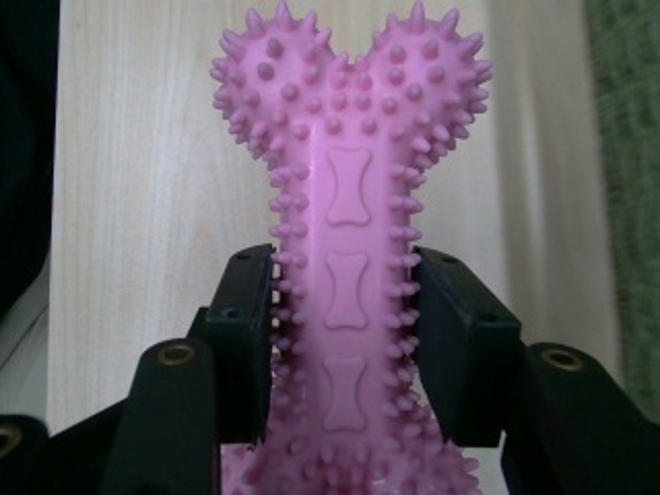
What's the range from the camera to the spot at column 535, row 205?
7.8 in

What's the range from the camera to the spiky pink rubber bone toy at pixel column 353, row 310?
3.0 in

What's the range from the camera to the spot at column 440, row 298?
3.1 in

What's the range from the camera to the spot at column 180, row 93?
7.9 in

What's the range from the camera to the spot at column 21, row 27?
10.7 in

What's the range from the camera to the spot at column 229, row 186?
7.8 in

